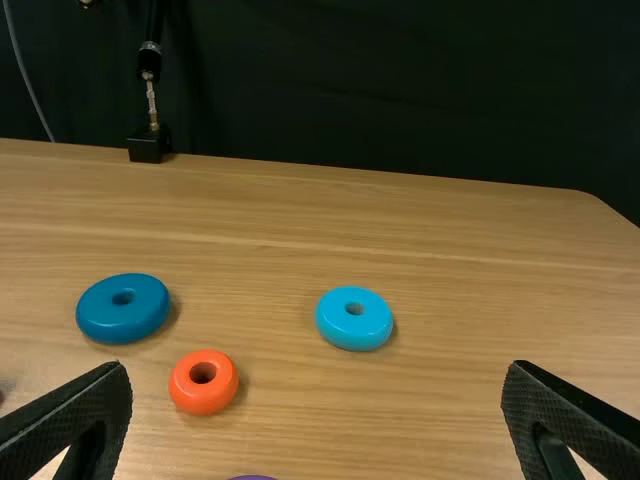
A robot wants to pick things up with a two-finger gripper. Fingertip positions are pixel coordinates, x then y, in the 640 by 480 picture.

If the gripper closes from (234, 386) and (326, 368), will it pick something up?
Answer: No

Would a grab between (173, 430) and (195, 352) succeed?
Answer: Yes

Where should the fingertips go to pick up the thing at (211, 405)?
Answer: [[152, 399], [254, 379]]

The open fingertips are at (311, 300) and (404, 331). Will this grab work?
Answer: Yes

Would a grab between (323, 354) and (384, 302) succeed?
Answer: Yes

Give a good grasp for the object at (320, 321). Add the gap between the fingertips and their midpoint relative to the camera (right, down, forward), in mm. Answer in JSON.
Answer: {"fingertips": [[303, 313], [402, 335]], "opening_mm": 83, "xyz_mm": [31, 68, 318]}

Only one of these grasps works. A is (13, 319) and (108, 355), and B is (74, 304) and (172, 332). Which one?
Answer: B

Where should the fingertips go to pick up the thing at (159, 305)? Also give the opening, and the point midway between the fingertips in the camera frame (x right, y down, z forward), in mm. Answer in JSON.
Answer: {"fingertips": [[61, 330], [183, 298]], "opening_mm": 89, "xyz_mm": [-148, 57, 306]}

